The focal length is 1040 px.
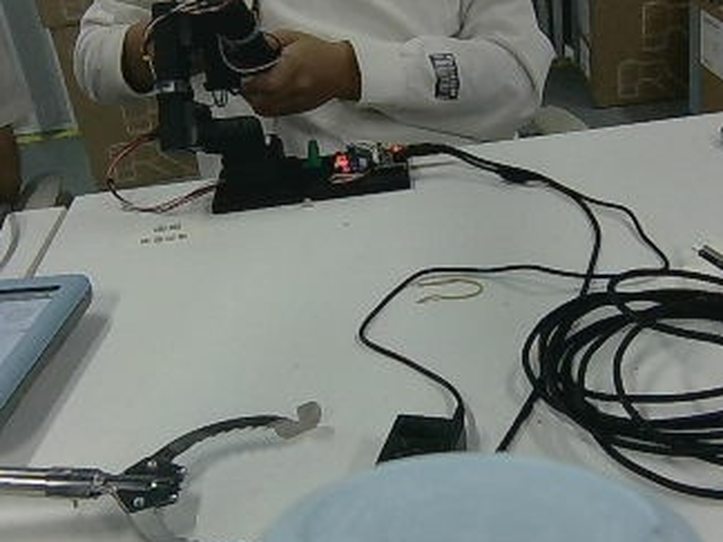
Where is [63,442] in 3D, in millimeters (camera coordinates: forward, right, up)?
(737, -210, -121)

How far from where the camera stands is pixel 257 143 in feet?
3.344

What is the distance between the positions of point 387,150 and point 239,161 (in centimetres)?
14.8

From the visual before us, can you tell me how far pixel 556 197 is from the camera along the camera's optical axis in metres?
0.953

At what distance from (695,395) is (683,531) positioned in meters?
0.553

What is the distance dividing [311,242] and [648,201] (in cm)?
30.4

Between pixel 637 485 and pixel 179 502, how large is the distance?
285 millimetres

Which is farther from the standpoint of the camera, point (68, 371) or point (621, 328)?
point (68, 371)

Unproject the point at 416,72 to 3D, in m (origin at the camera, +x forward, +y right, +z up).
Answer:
(1.255, 0.066, 0.240)

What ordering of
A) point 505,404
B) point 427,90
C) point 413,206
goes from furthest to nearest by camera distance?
point 427,90
point 413,206
point 505,404

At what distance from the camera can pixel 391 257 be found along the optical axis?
89.7cm

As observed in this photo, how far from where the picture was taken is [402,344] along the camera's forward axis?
783 mm

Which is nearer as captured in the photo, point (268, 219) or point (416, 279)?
point (416, 279)

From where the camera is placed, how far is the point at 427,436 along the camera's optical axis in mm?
642

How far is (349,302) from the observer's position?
0.845 metres

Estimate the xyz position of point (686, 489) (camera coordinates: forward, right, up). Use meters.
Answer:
(0.604, 0.191, -0.129)

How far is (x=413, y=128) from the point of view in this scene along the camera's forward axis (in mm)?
1297

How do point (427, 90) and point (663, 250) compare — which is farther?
point (427, 90)

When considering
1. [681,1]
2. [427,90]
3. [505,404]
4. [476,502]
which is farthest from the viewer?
[681,1]

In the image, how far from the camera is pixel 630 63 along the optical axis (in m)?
2.922

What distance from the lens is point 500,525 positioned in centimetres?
12.5

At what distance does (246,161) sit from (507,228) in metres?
0.275

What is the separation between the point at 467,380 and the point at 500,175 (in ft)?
1.088
